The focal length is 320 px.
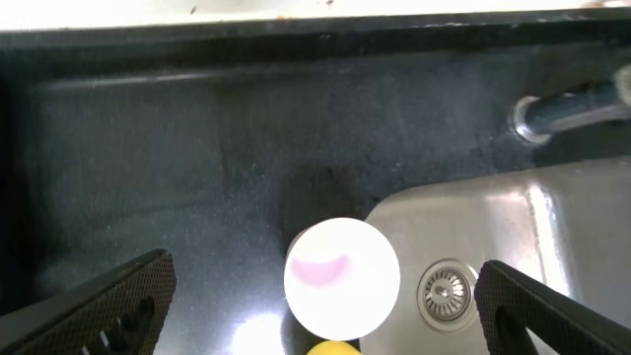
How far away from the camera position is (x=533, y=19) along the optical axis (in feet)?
1.081

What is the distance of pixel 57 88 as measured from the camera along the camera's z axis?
0.262 metres

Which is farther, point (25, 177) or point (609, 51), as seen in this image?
point (609, 51)

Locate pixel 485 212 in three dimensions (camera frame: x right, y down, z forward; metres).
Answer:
(0.189, 0.036, 0.340)

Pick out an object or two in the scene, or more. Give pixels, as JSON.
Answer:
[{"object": "pink cup", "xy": [342, 276]}]

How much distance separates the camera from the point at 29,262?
243 millimetres

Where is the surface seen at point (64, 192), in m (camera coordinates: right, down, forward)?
(-0.196, 0.012, 0.254)

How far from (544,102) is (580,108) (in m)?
0.043

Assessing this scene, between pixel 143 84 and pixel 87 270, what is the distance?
0.160m

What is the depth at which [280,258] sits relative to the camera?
285mm

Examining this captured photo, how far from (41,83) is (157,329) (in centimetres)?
26.8

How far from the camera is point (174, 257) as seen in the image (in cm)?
26.6

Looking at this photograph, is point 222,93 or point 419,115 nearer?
point 222,93

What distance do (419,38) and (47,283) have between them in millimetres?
377

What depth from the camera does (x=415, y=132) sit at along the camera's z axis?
0.332m

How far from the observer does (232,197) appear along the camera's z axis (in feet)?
0.928

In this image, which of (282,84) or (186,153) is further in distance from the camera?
(282,84)

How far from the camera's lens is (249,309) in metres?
0.273
